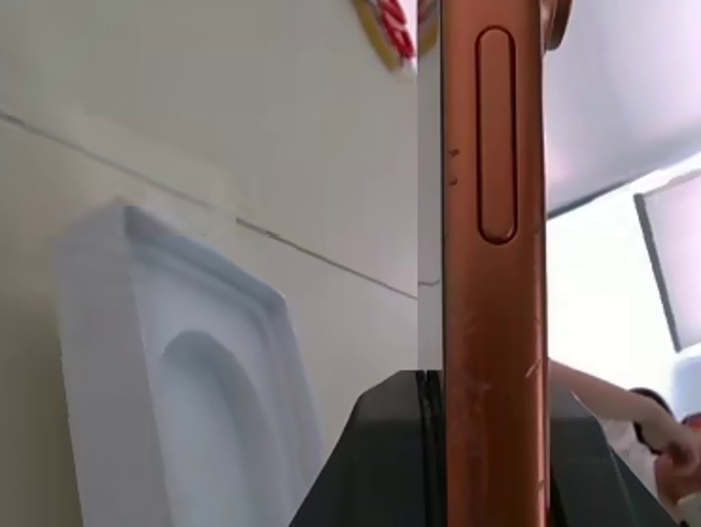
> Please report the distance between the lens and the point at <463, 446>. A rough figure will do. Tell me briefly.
Relative to the camera, the point at <463, 446> sits at a depth of 62mm.
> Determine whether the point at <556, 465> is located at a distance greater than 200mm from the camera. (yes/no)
no
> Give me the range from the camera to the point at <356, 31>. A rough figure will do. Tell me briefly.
Looking through the camera, the point at <356, 31> is about 705mm away.
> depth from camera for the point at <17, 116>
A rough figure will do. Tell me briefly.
The distance from the camera to the point at <17, 116> is 231mm.
